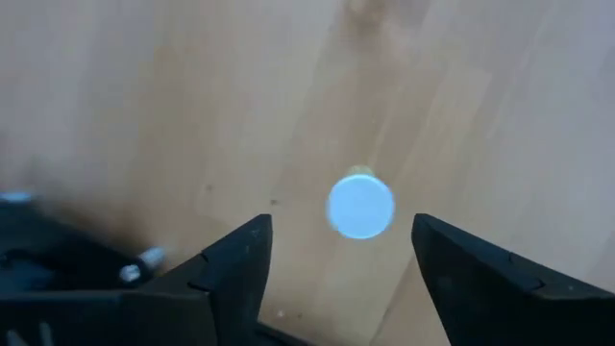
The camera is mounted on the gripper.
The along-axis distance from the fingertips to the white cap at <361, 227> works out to 0.9 cm.
